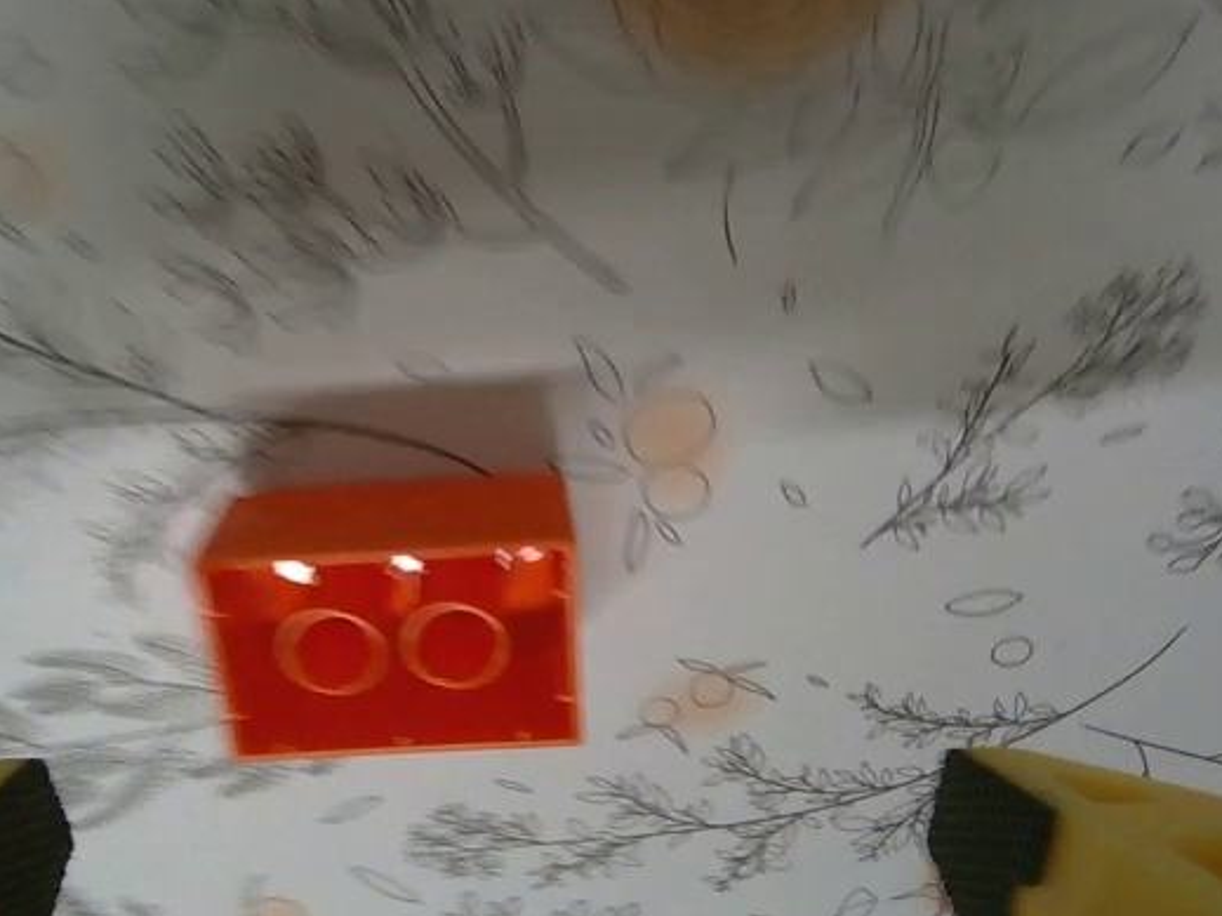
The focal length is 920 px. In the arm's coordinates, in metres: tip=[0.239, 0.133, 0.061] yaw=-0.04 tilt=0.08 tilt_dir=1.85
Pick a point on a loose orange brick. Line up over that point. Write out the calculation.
Loose orange brick: pixel (389, 644)
Where the gripper would land: (502, 638)
Error right in the image: about -0.016 m
Error up in the image: about -0.007 m
Image right, in the arm's axes = (cos(yaw), sin(yaw)) = (cos(-0.04), sin(-0.04)) = (0.999, -0.040)
Image up, in the arm's axes = (-sin(yaw), cos(yaw)) = (0.040, 0.999)
Move = error right * image right + error up * image up = -0.016 * (0.999, -0.040) + (-0.007) * (0.040, 0.999) = (-0.016, -0.006) m
Target = tip + move = (0.239, 0.133) + (-0.016, -0.006) = (0.223, 0.127) m
Length of the move = sqrt((-0.016)^2 + (-0.006)^2) = 0.017 m
Already lined up (within 0.02 m)? 0.017 < 0.02, so yes
